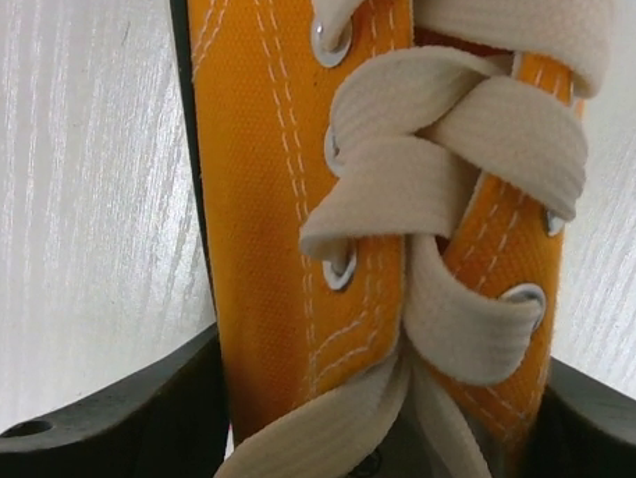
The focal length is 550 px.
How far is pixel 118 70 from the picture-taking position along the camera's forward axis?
13.3cm

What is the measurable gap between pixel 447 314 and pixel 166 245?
0.096m

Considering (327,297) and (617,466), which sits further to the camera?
(327,297)

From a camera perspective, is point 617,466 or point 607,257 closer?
point 617,466

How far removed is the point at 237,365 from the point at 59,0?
0.300 feet

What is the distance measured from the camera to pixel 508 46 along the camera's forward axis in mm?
67

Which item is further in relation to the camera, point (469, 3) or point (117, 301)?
point (117, 301)

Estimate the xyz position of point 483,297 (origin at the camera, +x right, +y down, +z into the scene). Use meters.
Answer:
(0.022, 0.008, 0.069)

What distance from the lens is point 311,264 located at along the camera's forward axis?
0.284 ft

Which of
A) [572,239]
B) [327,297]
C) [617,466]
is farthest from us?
[572,239]

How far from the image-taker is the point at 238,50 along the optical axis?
0.092 meters

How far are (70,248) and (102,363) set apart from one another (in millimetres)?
35

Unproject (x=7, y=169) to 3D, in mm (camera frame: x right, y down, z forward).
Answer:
(-77, -17, 141)

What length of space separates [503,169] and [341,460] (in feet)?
0.160

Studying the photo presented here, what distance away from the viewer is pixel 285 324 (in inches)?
3.73

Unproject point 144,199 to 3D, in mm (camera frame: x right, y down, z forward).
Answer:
(-44, -10, 143)

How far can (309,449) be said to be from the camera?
8.1 cm

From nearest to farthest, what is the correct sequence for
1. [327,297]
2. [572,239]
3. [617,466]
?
1. [617,466]
2. [327,297]
3. [572,239]

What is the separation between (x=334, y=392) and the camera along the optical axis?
8.1 centimetres

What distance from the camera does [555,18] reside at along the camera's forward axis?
2.56 inches

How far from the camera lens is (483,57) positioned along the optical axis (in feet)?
0.226

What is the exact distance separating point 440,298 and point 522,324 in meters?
0.011
